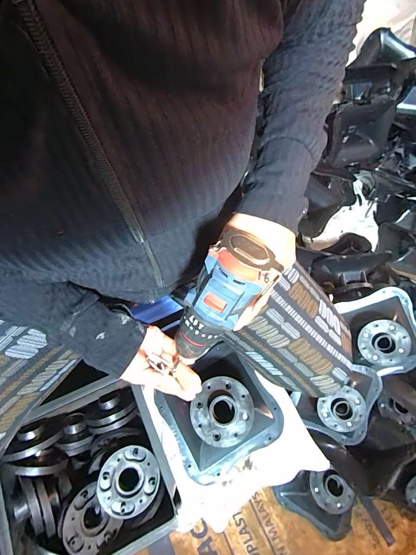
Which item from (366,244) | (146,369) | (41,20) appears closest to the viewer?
(41,20)

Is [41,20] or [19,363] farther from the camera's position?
[19,363]

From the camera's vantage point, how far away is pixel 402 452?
614mm

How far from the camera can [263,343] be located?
0.449 m

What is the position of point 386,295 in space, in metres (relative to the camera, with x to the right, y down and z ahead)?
(0.405, 0.042, 0.653)

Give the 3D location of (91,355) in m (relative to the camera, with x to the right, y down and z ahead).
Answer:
(-0.138, 0.093, 0.342)

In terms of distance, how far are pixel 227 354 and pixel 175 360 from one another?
0.591ft

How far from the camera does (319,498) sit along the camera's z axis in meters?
0.611

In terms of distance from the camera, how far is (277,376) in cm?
46.6

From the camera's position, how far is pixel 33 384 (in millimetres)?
398

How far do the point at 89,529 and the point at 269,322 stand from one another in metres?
0.433

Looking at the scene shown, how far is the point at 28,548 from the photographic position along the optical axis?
43.7 centimetres

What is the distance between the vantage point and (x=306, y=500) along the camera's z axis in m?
0.649

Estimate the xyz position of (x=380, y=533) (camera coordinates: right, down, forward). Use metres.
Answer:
(0.392, 0.581, 0.653)

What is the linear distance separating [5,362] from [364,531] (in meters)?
0.825

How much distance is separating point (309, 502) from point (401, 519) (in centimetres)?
22.3

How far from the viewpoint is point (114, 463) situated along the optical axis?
1.546 ft

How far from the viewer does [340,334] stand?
0.452m

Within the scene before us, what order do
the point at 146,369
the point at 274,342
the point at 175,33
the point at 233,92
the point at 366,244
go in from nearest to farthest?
the point at 175,33 < the point at 233,92 < the point at 146,369 < the point at 274,342 < the point at 366,244

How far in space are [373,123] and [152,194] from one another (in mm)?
1021

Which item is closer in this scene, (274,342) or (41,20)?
(41,20)

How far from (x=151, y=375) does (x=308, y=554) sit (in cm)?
62.2

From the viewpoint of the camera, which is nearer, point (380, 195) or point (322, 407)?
point (322, 407)
